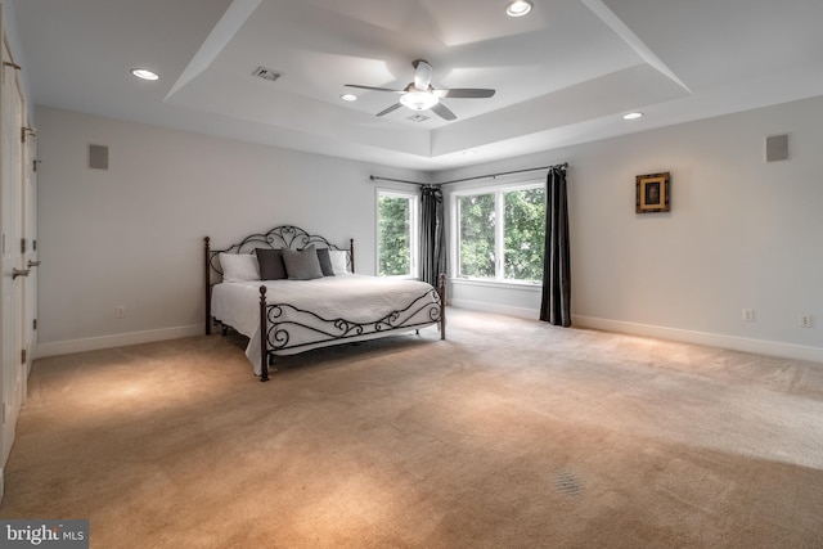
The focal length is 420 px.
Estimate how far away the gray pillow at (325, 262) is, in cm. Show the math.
Opposite edges: (321, 248), (328, 276)
Real size ≈ 39.3 cm
Apparent size = √((328 - 321)² + (276 - 248)²) = 29 px
Depth = focal length × real size / apparent size = 420 × 39.3 / 29 = 569.2 cm
